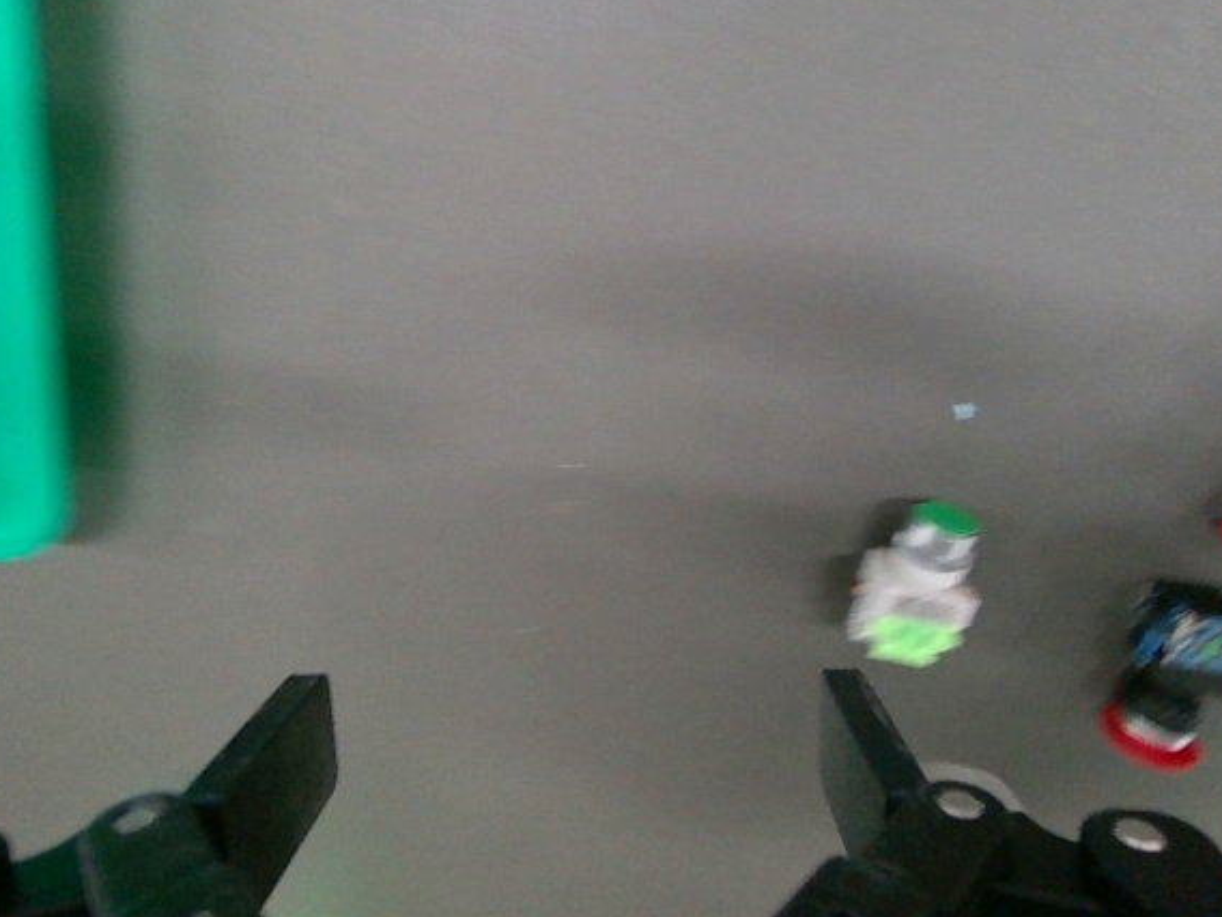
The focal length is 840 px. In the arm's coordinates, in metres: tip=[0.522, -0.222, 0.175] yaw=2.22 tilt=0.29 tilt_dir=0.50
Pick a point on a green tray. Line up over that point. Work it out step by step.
Green tray: at (3, 425)
Spot straight below the gripper: (625, 402)
Gap right in the image ≈ -0.260 m
Gap up in the image ≈ -0.009 m
Image right, in the arm's axes = (cos(yaw), sin(yaw)) = (cos(2.22), sin(2.22)) = (-0.605, 0.797)
Image up, in the arm's axes = (-sin(yaw), cos(yaw)) = (-0.797, -0.605)
Move = gap right · image right + gap up · image up = -0.260 · (-0.605, 0.797) + (-0.009) · (-0.797, -0.605) = (0.164, -0.202) m
Goal = tip + move = (0.522, -0.222) + (0.164, -0.202) = (0.686, -0.424) m
Length of the move = √(0.164² + (-0.202)²) = 0.260 m
Lined up to begin with (within 0.02 m)? 0.260 ≥ 0.02, so no
